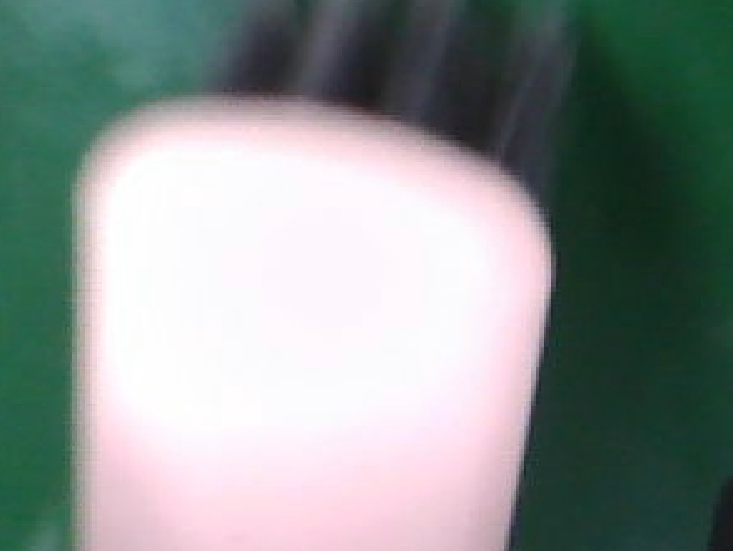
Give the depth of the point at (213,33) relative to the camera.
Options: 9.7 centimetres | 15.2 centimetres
15.2 centimetres

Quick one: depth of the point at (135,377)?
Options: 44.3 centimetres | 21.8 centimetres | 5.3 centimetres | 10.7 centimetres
10.7 centimetres

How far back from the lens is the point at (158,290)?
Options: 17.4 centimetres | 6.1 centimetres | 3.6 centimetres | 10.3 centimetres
10.3 centimetres

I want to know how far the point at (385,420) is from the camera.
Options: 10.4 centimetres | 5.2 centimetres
10.4 centimetres

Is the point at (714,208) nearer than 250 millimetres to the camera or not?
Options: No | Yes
Yes

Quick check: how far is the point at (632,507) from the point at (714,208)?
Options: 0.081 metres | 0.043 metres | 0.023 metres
0.043 metres

